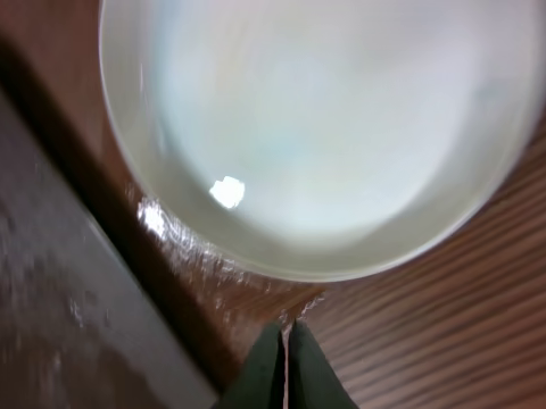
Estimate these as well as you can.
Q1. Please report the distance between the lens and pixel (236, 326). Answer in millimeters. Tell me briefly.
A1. Pixel (236, 326) sits 233 millimeters from the camera.

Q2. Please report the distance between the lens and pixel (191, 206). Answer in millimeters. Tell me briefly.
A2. Pixel (191, 206) sits 221 millimeters from the camera.

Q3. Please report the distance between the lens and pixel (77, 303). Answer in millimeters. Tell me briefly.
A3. Pixel (77, 303) sits 280 millimeters from the camera.

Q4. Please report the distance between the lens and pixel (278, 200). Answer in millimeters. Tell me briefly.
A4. Pixel (278, 200) sits 203 millimeters from the camera.

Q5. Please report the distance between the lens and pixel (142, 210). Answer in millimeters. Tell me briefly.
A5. Pixel (142, 210) sits 239 millimeters from the camera.

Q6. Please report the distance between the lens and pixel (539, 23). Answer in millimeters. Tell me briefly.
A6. Pixel (539, 23) sits 146 millimeters from the camera.

